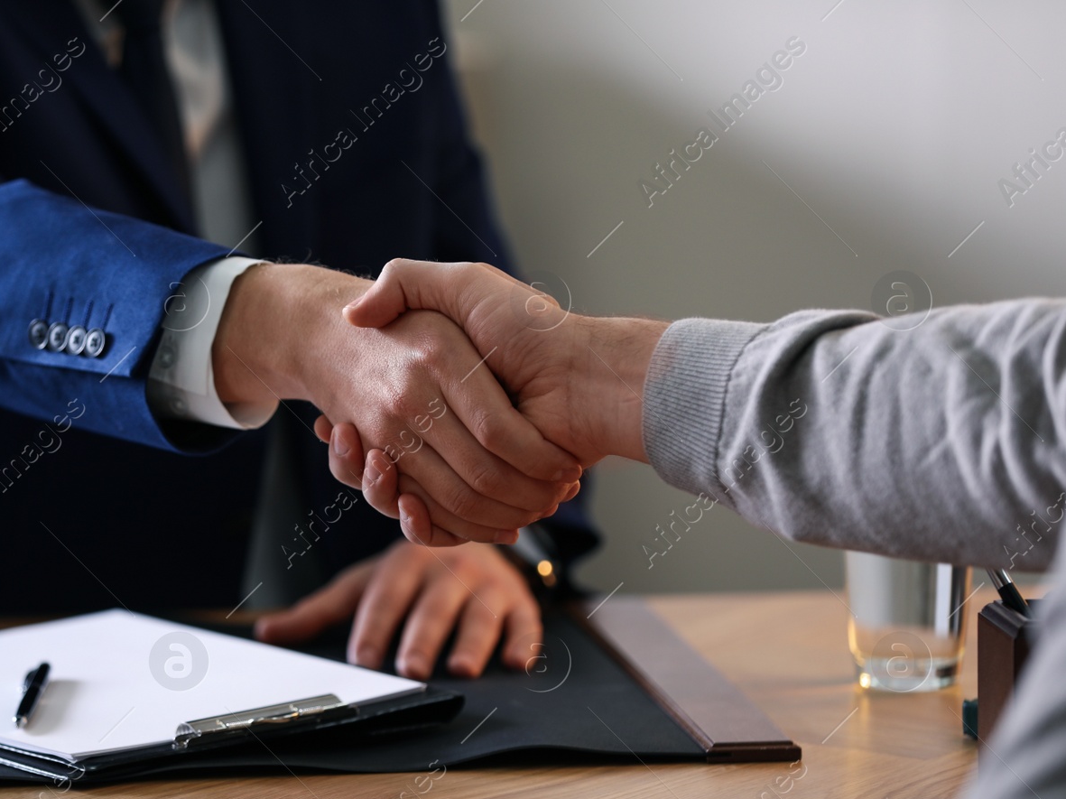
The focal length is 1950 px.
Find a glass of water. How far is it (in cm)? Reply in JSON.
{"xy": [905, 621], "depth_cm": 105.9}
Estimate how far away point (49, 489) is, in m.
1.404
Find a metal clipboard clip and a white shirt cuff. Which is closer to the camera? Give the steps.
Metal clipboard clip: pixel (258, 720), depth ≈ 94.7 cm
White shirt cuff: pixel (194, 349), depth ≈ 114.2 cm
Depths: 94.7 < 114.2
Closer: metal clipboard clip
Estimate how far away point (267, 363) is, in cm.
115.9
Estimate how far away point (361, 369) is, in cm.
114.0
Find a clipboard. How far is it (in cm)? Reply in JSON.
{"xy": [104, 686], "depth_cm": 100.6}
